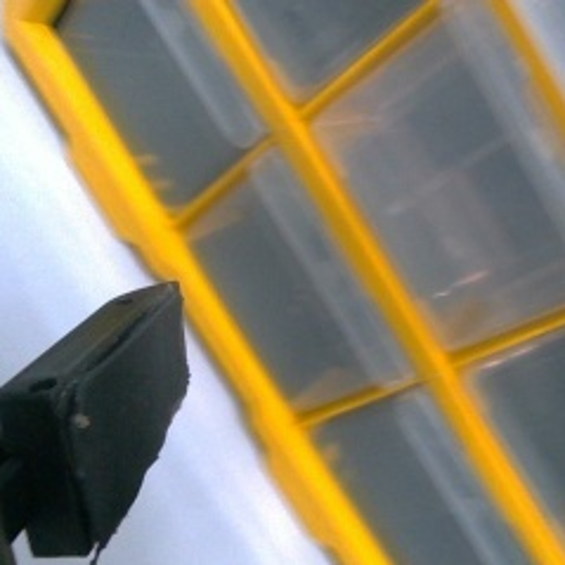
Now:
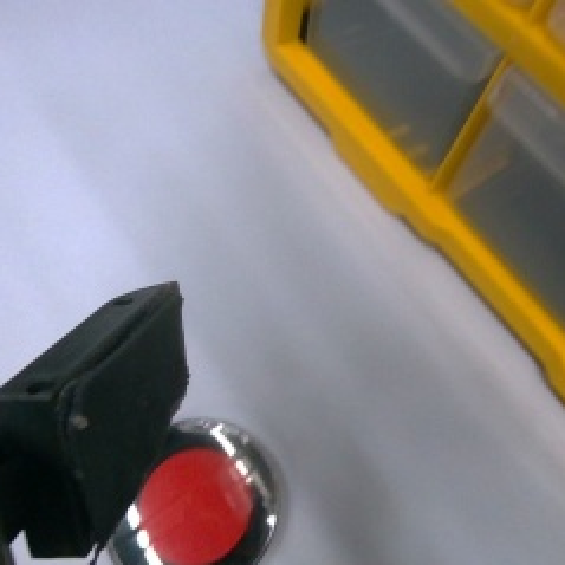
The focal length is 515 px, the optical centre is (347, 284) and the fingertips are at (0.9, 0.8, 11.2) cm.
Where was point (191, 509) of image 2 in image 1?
out of view
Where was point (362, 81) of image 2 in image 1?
[119, 98]
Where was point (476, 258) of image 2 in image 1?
[202, 301]
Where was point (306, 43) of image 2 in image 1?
[58, 33]
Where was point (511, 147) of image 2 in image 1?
[252, 206]
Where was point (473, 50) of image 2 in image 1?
[245, 120]
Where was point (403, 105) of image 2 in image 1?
[160, 138]
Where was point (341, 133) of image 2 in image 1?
[81, 143]
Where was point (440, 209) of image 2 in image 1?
[175, 247]
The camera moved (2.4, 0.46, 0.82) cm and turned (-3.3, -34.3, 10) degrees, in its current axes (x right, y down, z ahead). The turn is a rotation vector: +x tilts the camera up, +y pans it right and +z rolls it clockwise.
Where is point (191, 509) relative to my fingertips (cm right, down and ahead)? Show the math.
In image 1: out of view, so can't triangulate
Depth by eye: about 18.6 cm
Right of the camera = (x - centre x) * depth / focal length = (191 - 347) * 18.6 / 515 = -5.6 cm
Down from the camera = (y - centre y) * depth / focal length = (509 - 284) * 18.6 / 515 = 8.1 cm
Offset = (right, down, depth) - fingertips = (-5.6, 8.1, 18.6) - (0.9, 0.8, 11.2) = (-6.5, 7.3, 7.4) cm
If I closed now, would that point be between the fingertips? no
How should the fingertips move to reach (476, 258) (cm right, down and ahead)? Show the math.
In image 1: (202, 301)
Lens distortion: small
Corrected for the turn = (202, 301) rotated by (3.3, 34.3, -10) degrees = (521, 268)
Parallax in x = 521 - 476 = 45 px
Pixels from centre = 521 - 347 = 174 px
Depth = (focal length * move right - pixels from centre * move ahead) / parallax = (515 * 2.4 - 174 * 0.82) / 45 = (1236 - 142.68) / 45 = 1093.32 / 45 = 24.3 cm
Right of the camera = (x - centre x) * depth / focal length = (476 - 347) * 24.3 / 515 = 6.1 cm
Down from the camera = (y - centre y) * depth / focal length = (258 - 284) * 24.3 / 515 = -1.2 cm
Offset = (right, down, depth) - fingertips = (6.1, -1.2, 24.3) - (0.9, 0.8, 11.2) = (5.2, -2.0, 13.1) cm
If I closed now, would that point be between the fingertips? no
